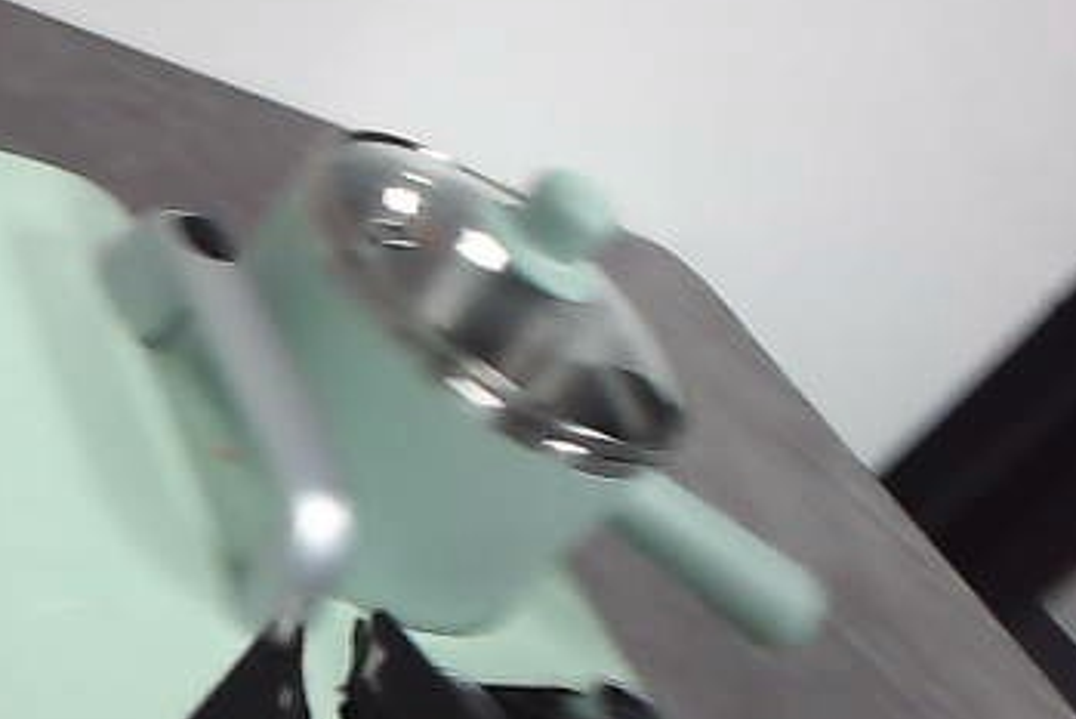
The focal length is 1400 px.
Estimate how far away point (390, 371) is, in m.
0.407
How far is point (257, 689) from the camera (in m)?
0.105
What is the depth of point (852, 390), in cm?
151.9
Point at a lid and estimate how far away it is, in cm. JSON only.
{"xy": [476, 270], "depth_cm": 45.6}
